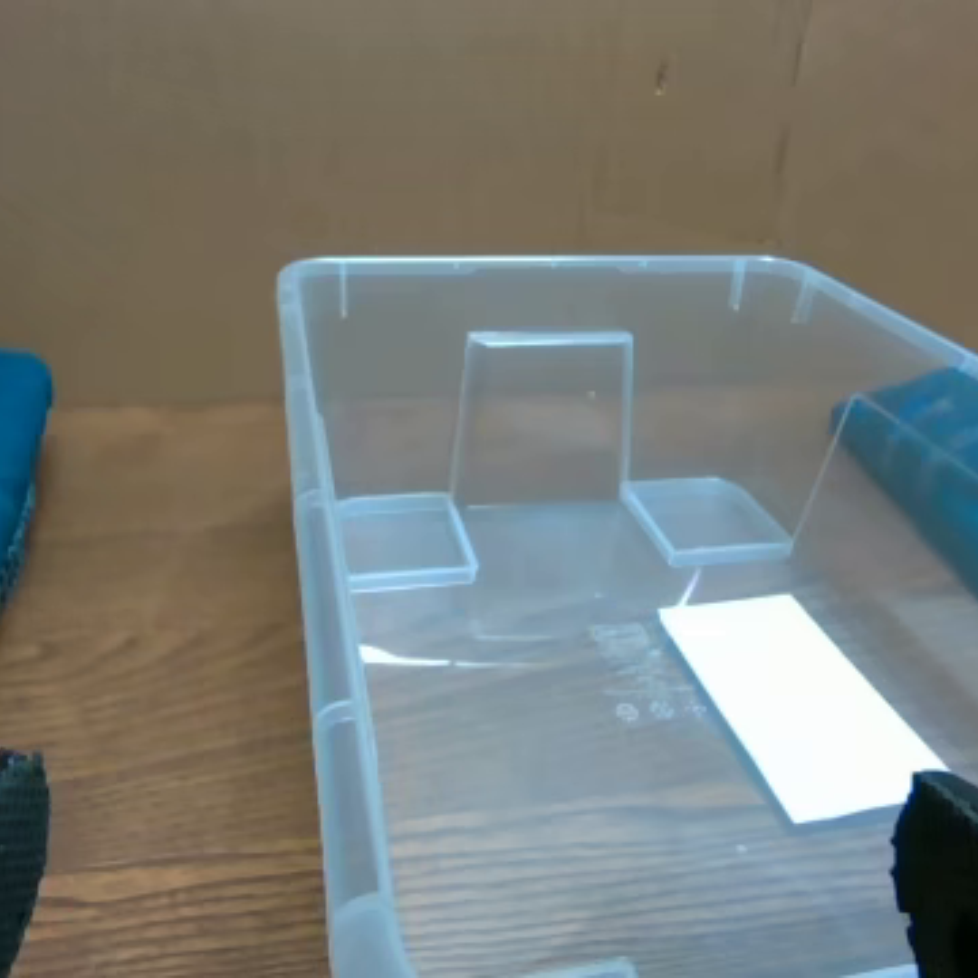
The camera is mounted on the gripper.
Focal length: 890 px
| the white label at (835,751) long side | 11.8 centimeters. |
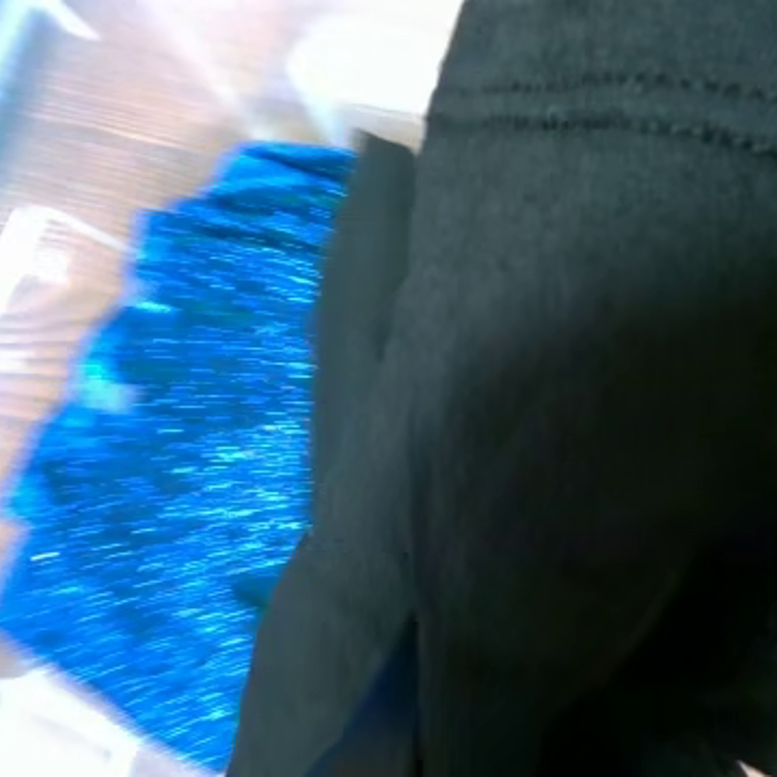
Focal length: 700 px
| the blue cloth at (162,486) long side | 23.8 centimeters. |
